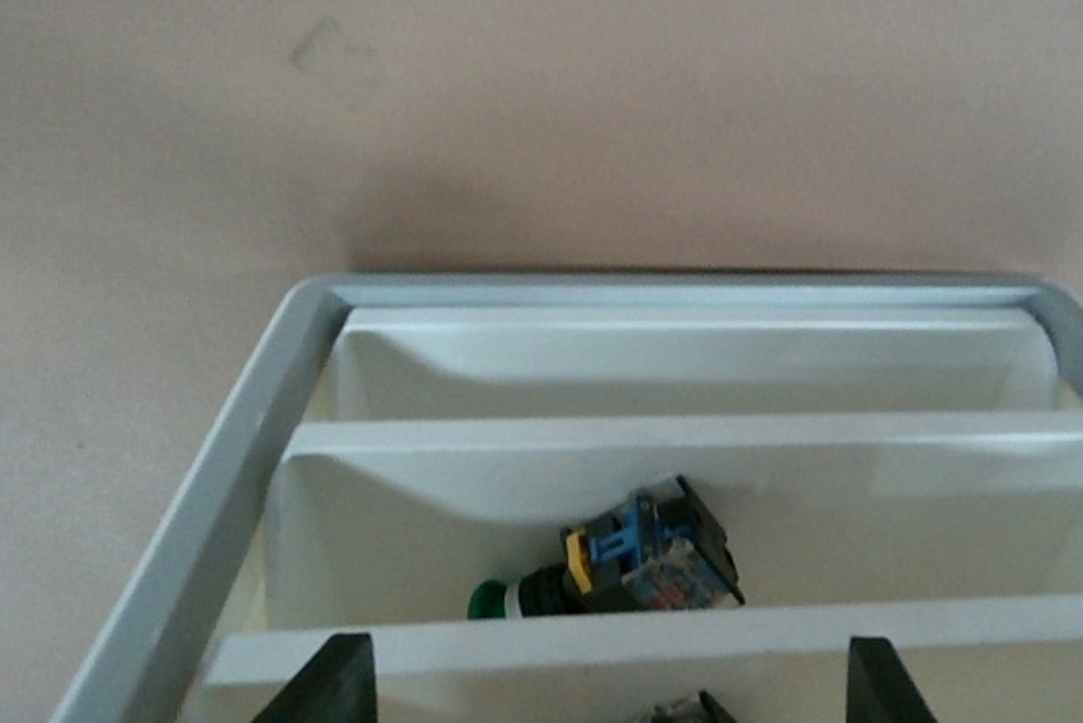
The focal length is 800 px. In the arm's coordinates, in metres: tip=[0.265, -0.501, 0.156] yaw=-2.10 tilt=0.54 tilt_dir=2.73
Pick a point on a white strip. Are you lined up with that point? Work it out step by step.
White strip: at (453, 647)
Where the gripper would land: (611, 643)
Gap right in the picture ≈ -0.033 m
Gap up in the picture ≈ 0.003 m
Picture right, in the arm's axes = (cos(yaw), sin(yaw)) = (cos(-2.10), sin(-2.10)) = (-0.505, -0.863)
Picture up, in the arm's axes = (-sin(yaw), cos(yaw)) = (0.863, -0.505)
Move = gap right × picture right + gap up × picture up = -0.033 × (-0.505, -0.863) + 0.003 × (0.863, -0.505) = (0.019, 0.027) m
Target = tip + move = (0.265, -0.501) + (0.019, 0.027) = (0.284, -0.474) m
Distance to move = √(0.019² + 0.027²) = 0.033 m
Lined up (within 0.02 m)? 0.033 ≥ 0.02, so no
